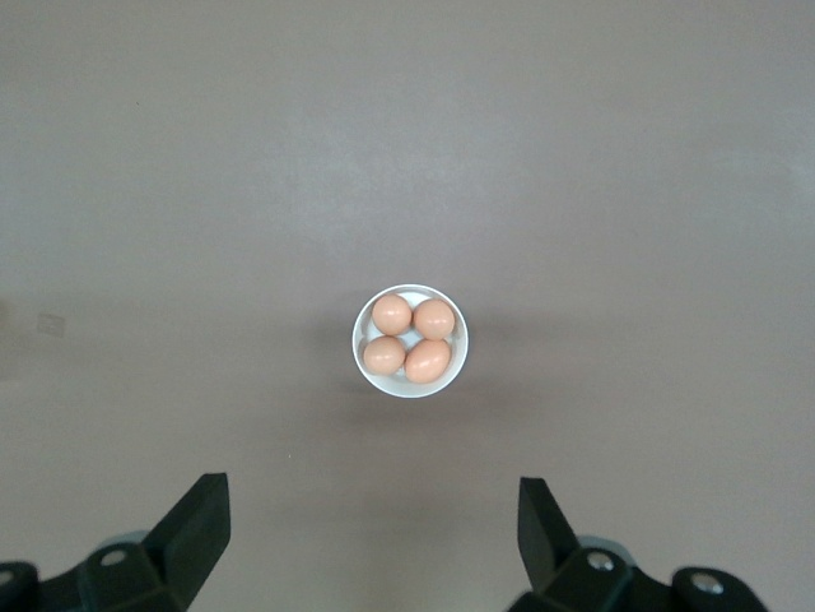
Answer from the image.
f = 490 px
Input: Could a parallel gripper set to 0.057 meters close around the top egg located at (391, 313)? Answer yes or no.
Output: Yes
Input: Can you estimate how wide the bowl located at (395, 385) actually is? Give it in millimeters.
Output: roughly 122 millimeters
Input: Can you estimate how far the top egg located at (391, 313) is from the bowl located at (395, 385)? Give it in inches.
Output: It's about 3.2 inches.
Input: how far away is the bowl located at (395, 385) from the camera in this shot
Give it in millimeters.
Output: Its depth is about 525 millimeters.
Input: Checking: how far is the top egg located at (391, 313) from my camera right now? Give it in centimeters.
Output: Close to 50.1 centimeters.
